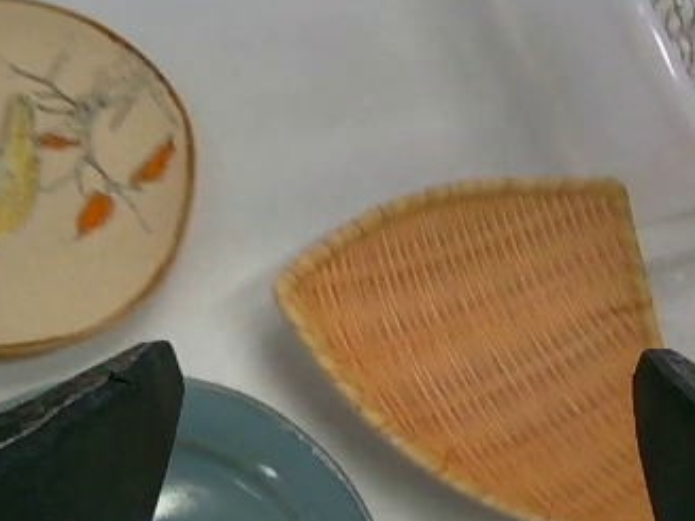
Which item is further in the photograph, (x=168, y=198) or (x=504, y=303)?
(x=504, y=303)

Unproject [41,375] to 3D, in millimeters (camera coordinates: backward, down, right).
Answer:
(-385, 51, -135)

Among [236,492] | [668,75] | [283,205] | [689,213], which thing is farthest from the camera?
[689,213]

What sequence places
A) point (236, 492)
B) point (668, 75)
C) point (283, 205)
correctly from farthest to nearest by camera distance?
point (283, 205) > point (668, 75) > point (236, 492)

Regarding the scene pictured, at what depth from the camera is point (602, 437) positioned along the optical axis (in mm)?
427

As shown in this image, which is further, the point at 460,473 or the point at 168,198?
the point at 168,198

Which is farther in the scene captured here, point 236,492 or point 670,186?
point 670,186

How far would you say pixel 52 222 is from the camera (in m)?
0.413

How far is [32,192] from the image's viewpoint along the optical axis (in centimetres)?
41.8

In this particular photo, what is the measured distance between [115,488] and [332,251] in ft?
0.992

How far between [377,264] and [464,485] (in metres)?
0.127

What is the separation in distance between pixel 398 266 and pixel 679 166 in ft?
0.530

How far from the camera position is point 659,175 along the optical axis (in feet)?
1.499

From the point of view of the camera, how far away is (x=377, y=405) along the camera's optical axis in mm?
396

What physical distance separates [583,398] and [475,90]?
218 millimetres

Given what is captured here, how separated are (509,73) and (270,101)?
173 mm

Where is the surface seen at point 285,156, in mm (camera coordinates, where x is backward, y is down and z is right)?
(-479, -59, -34)

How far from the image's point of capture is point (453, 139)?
52.2 centimetres

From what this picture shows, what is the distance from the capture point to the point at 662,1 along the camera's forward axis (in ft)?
2.024

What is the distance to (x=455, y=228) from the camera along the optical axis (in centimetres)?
47.3

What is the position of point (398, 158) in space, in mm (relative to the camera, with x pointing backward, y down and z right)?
(-503, -61, 31)

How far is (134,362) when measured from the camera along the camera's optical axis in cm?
13.6

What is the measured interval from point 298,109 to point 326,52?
0.051m
